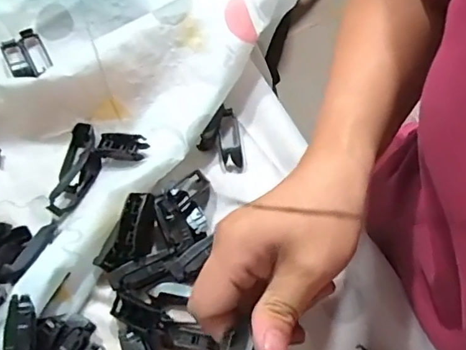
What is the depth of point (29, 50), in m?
0.399
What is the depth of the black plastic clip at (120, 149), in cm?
35.8
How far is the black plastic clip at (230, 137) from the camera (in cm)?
37.5
